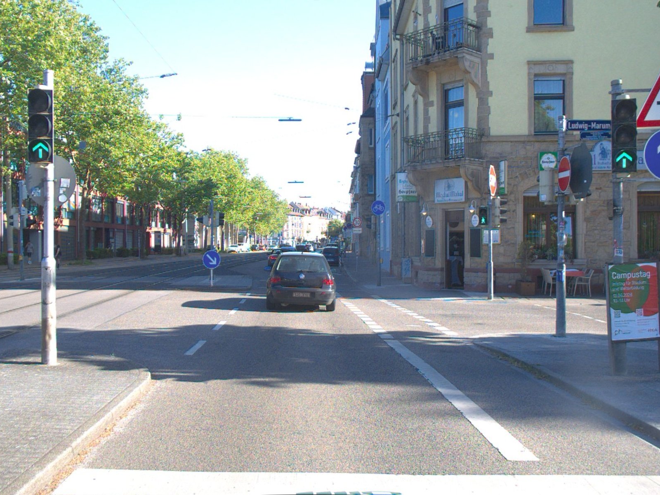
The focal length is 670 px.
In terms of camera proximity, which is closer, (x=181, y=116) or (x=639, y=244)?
(x=639, y=244)

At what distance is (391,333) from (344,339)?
53.0 inches

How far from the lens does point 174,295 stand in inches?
790

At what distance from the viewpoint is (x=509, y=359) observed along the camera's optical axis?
9610 millimetres

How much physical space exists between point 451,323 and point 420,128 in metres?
13.4

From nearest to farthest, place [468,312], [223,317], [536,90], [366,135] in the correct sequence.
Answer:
[223,317] → [468,312] → [536,90] → [366,135]

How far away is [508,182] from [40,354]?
17750 millimetres

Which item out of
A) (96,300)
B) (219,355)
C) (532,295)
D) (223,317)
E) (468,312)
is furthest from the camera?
(532,295)

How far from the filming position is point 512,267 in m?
22.9

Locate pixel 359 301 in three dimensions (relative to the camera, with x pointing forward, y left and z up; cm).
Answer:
(2009, -89, -154)

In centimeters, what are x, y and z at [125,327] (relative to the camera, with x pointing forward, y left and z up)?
(1227, 379, -141)

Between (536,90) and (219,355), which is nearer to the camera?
(219,355)

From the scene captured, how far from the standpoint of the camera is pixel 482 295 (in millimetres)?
21605

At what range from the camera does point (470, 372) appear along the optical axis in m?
8.53

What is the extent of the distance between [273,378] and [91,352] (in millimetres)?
2979

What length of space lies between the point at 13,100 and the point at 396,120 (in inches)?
797

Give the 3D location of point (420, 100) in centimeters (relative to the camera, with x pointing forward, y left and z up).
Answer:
(2609, -352, 546)

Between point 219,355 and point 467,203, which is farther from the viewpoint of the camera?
point 467,203

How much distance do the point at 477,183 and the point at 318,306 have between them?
31.3 ft

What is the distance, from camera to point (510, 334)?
12.5 m

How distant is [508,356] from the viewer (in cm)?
975

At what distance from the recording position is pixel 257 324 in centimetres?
1326

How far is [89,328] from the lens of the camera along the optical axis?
12.0m
